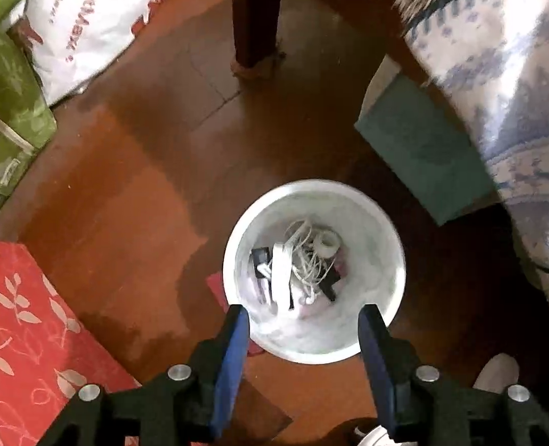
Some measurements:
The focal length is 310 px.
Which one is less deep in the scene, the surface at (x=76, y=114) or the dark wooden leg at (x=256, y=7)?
the dark wooden leg at (x=256, y=7)
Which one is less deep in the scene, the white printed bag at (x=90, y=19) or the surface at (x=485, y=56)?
the surface at (x=485, y=56)
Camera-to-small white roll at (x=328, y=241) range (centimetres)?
44.4 cm
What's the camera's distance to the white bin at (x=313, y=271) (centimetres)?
45.6 cm
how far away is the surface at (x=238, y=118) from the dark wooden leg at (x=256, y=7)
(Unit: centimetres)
19.6 cm
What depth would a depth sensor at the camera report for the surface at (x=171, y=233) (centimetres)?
48.3 cm
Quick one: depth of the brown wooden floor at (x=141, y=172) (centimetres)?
49.3 cm
